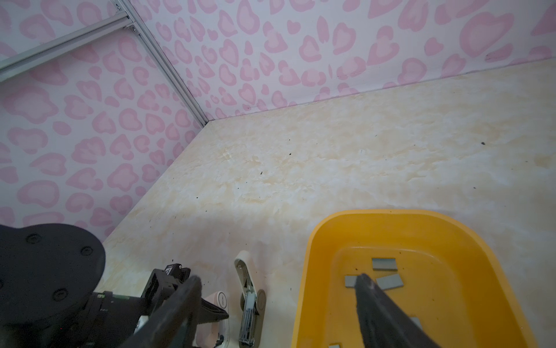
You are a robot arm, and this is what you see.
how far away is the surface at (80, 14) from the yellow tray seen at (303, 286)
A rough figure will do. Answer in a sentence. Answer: From the yellow tray seen at (303, 286) to the surface at (80, 14) it is 0.89 meters.
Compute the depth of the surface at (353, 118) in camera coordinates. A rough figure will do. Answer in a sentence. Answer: In camera coordinates, the surface at (353, 118) has a depth of 0.46 meters.
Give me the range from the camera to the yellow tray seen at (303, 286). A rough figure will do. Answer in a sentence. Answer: As far as I can tell, the yellow tray seen at (303, 286) is 0.21 meters from the camera.
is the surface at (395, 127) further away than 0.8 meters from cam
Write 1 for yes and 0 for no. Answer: 0
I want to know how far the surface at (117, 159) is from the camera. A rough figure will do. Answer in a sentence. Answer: The surface at (117, 159) lies at roughly 0.65 meters from the camera.
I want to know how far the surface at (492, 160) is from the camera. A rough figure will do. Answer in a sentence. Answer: The distance between the lens and the surface at (492, 160) is 0.28 meters.
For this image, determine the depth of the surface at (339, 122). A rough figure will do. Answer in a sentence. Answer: The z-distance from the camera to the surface at (339, 122) is 0.47 meters.
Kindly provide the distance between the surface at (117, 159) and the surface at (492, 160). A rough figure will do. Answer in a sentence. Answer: The surface at (492, 160) lies at a distance from the surface at (117, 159) of about 0.92 meters.
